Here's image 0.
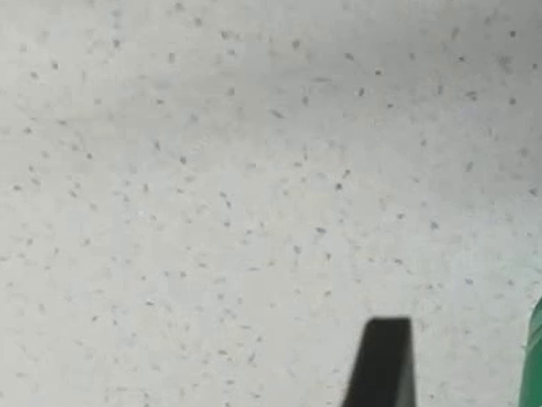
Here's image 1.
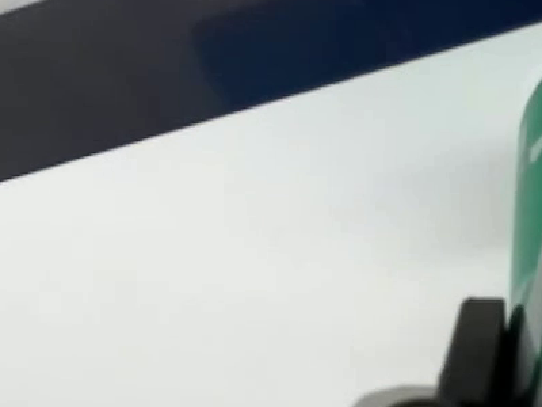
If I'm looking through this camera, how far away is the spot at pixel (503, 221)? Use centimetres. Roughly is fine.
22 centimetres.
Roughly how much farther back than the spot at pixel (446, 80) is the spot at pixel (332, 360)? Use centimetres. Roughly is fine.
7 centimetres.
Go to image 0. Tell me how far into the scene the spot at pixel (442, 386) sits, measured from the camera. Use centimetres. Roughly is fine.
37 centimetres.
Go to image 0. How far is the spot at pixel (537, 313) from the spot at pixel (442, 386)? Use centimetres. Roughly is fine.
6 centimetres.
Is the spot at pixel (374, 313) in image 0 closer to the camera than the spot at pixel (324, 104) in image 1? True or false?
False.
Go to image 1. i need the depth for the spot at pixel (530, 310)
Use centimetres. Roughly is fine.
15 centimetres.
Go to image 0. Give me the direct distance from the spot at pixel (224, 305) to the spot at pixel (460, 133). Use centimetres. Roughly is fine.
12 centimetres.
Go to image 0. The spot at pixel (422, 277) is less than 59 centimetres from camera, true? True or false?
True.
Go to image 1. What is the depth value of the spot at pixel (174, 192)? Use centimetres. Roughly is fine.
23 centimetres.
